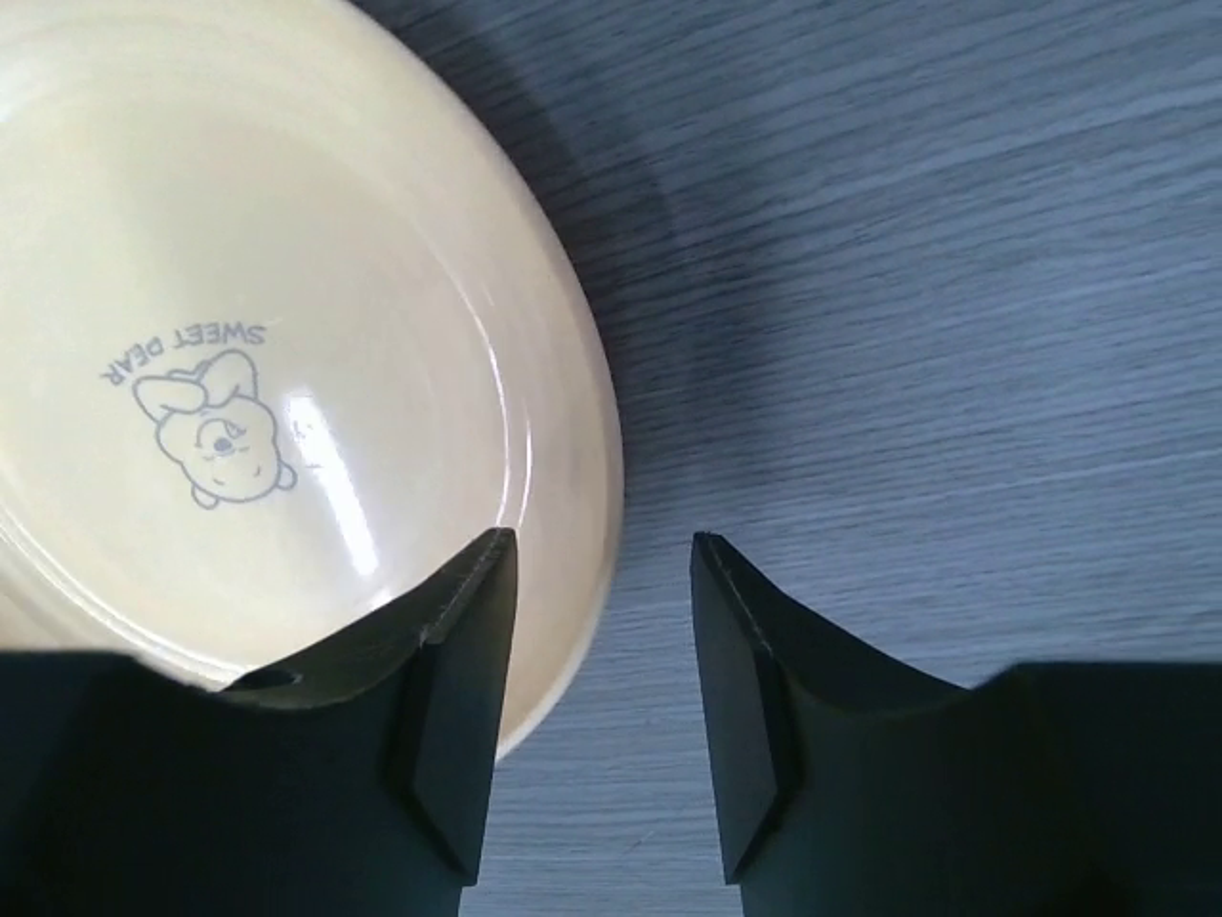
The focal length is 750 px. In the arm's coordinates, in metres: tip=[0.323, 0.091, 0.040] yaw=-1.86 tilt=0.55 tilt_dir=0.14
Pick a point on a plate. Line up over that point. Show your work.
Plate: pixel (302, 362)
Spot straight below the gripper: (615, 521)
Offset right in the picture ≈ -0.076 m
Offset up in the picture ≈ 0.028 m
Picture right, in the arm's axes = (cos(yaw), sin(yaw)) = (cos(-1.86), sin(-1.86)) = (-0.285, -0.958)
Picture up, in the arm's axes = (-sin(yaw), cos(yaw)) = (0.958, -0.285)
Move = offset right · picture right + offset up · picture up = -0.076 · (-0.285, -0.958) + 0.028 · (0.958, -0.285) = (0.048, 0.065) m
Goal = tip + move = (0.323, 0.091) + (0.048, 0.065) = (0.371, 0.156) m
Distance to move = √(0.048² + 0.065²) = 0.081 m
Lined up before moving (within 0.02 m)? 0.081 ≥ 0.02, so no
